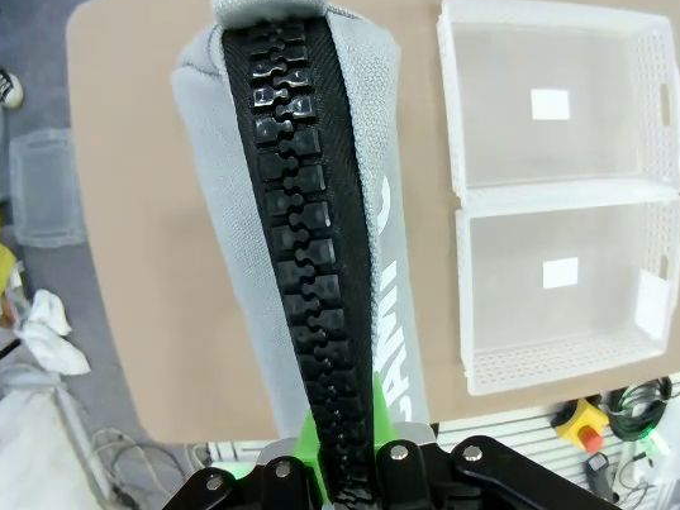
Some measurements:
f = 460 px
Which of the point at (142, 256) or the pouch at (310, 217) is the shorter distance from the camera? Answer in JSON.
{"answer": "pouch at (310, 217)"}
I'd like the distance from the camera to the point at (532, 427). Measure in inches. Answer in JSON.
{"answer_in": 29.6}
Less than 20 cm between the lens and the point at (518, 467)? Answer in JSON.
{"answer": true}
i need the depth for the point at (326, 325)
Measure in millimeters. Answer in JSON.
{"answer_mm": 99}
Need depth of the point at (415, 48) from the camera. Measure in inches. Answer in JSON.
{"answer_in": 18.3}
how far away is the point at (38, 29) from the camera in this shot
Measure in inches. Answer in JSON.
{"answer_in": 45.5}
